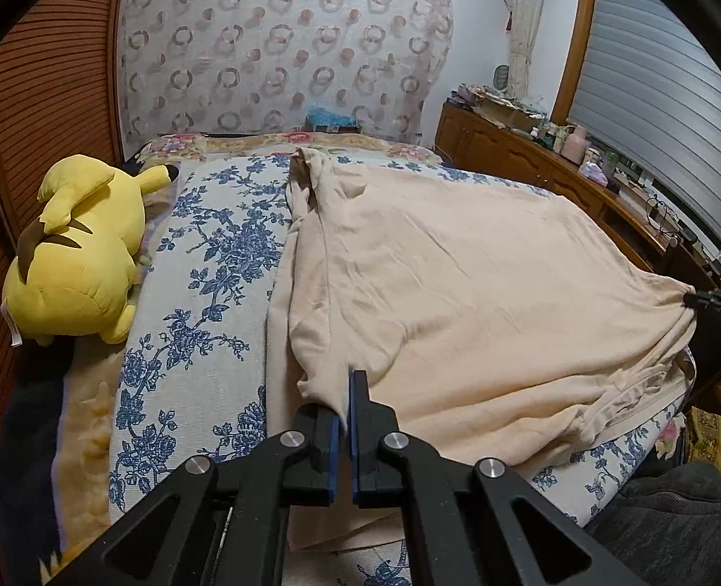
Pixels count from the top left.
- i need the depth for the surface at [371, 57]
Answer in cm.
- 160.9 centimetres
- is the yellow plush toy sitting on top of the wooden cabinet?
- no, it's at the left side of the bed.
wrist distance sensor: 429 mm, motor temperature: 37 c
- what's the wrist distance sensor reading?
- the wrist distance sensor reads 429 mm.
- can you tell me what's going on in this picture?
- a black gripper is holding a peachy-beige piece of clothing over a surface with a blue flower print, with a yellow plush toy on the left and a cluttered wooden cabinet on the right.
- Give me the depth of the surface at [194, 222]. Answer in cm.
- 23.8 centimetres
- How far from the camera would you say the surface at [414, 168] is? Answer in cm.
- 41.2 centimetres
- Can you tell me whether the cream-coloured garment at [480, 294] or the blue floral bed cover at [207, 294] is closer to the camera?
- the blue floral bed cover
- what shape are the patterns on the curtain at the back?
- circles and rings
